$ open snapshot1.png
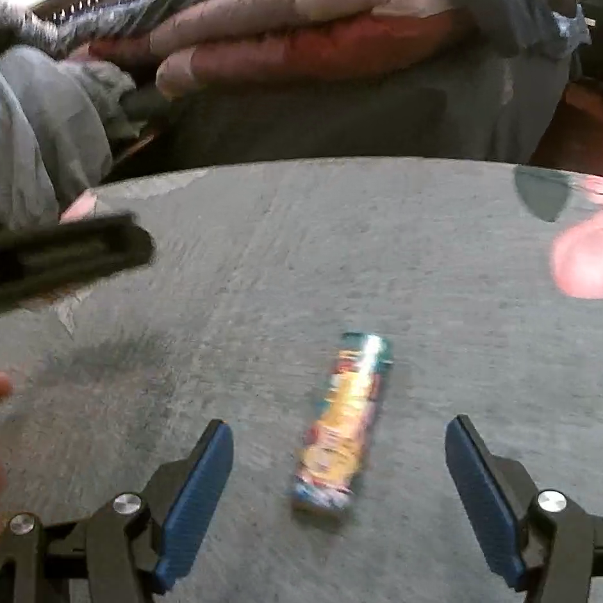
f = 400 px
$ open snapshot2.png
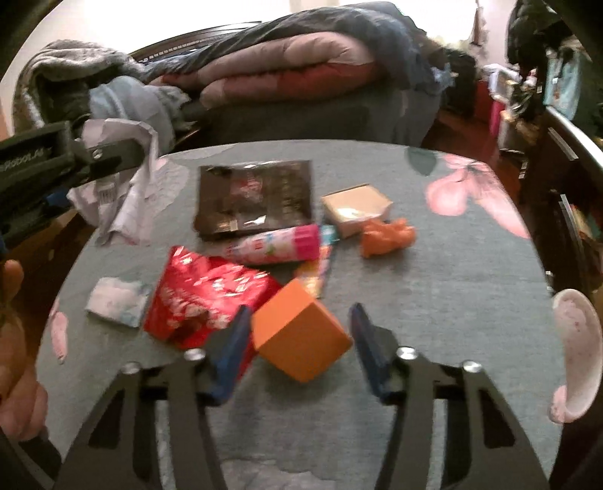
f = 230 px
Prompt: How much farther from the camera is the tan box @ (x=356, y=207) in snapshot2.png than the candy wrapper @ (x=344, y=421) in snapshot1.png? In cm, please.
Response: 3.2 cm

